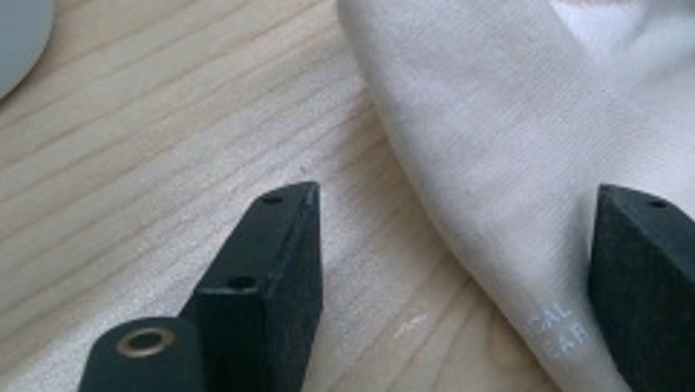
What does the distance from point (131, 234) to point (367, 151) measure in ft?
0.15

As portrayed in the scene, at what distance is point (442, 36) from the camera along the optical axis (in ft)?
0.29

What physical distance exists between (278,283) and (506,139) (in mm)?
42

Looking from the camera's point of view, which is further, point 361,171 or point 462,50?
point 361,171

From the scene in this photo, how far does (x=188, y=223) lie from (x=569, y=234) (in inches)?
2.62

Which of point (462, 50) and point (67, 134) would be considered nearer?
point (462, 50)

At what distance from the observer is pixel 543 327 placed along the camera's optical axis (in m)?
0.09

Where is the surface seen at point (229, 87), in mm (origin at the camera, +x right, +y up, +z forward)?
(-24, 22, 131)

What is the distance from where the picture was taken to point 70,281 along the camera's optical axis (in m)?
0.11

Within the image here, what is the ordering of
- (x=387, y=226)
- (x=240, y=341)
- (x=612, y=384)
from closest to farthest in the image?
(x=240, y=341)
(x=612, y=384)
(x=387, y=226)

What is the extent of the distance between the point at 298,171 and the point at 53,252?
0.04 metres

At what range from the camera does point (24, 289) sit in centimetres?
10.9

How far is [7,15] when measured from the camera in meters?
0.11

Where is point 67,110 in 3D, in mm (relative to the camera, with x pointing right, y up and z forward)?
(-54, 17, 127)

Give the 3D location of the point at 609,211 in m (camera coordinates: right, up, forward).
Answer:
(0.037, -0.002, 0.084)

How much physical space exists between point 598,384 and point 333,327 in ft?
0.14

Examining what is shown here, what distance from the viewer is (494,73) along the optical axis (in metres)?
0.09

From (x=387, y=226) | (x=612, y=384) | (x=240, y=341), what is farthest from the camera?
(x=387, y=226)

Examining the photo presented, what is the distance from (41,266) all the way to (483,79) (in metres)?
0.08

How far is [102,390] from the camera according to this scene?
5.5 cm

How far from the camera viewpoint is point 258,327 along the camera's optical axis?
0.212 ft

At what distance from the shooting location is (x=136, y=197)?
118 mm

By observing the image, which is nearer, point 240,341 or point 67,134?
point 240,341
